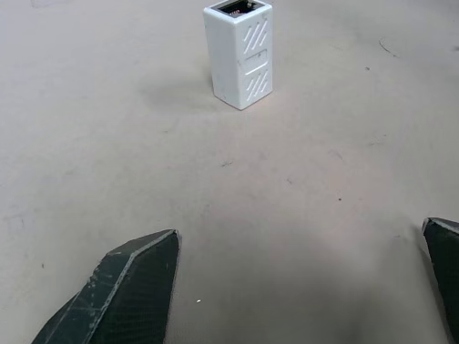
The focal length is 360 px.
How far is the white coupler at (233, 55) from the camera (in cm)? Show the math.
True span: about 2.4 cm
Opposite edges: (209, 55), (271, 55)
Span in the image = 271 - 209 = 62 px
Distance from the camera = focal length * true span / span in the image = 360 * 2.4 / 62 = 13.9 cm
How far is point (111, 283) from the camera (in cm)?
6.6
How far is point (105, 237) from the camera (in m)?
0.107
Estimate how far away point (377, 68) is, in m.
0.161
